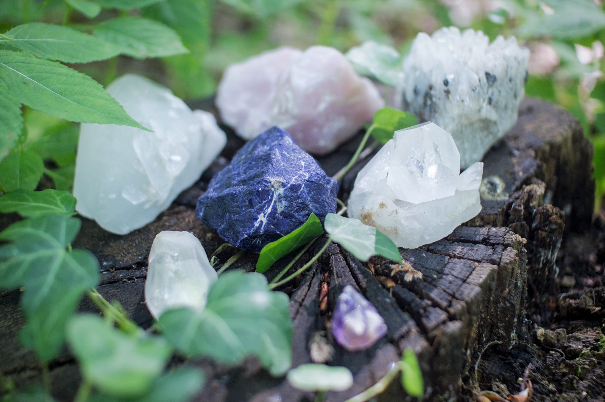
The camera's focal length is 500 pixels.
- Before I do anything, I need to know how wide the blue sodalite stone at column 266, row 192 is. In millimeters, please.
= 69
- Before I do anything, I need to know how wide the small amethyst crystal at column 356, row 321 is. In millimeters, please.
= 21
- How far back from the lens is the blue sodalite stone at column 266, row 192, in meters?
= 0.259
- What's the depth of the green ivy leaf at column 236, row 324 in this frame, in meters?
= 0.191
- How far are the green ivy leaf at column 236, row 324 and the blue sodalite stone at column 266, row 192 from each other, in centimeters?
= 8.6
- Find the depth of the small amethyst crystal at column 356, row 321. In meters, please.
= 0.211
